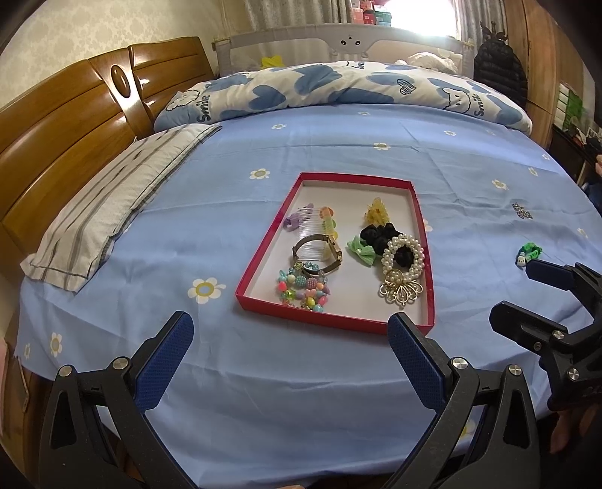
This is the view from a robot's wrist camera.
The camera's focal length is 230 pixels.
Question: Depth of the striped pillow located at <113, 211> from the viewer? Reply in plain English.
Answer: 0.410m, roughly.

Question: Find which of the red-rimmed tray located at <260, 260> and the blue heart-print duvet located at <339, 90> lies farther from the camera. Reply in plain English.
Answer: The blue heart-print duvet is further.

Question: i need the depth for the gold watch located at <320, 250>
Reply in plain English.
Answer: Maybe 0.310m.

Question: Say the depth of the spot at <283, 293>. Reply in plain English.
Answer: Around 0.264m.

Question: Depth-wise, the spot at <161, 223> or the spot at <154, 328>: which comes first? Reply in plain English.
Answer: That's the spot at <154, 328>.

Question: What distance is the spot at <281, 356> from the camera at? Reply in plain English.
Answer: Roughly 0.212m.

Question: The spot at <320, 352> — depth? Reply in plain English.
Answer: I'd say 0.211m.

